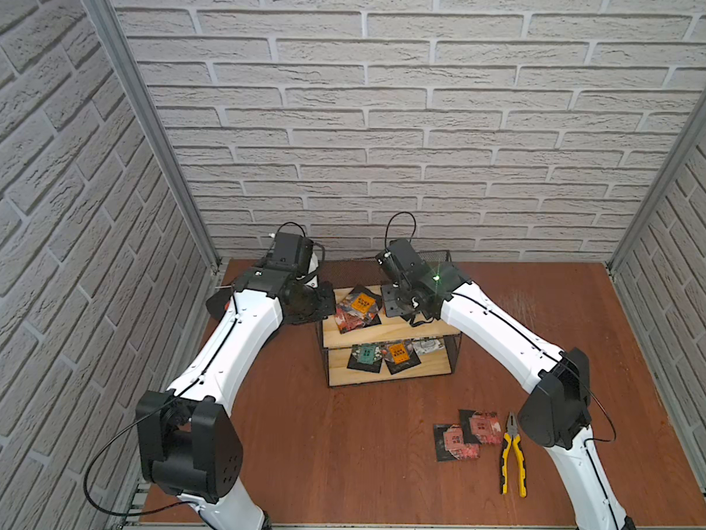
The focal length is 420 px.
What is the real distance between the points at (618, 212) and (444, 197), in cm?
47.3
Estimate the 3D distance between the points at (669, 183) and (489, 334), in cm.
75.4
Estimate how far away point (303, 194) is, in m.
1.094
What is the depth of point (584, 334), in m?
1.086
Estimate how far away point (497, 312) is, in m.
0.611
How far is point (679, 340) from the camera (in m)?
0.998
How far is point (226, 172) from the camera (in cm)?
104.3
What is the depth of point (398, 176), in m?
1.055
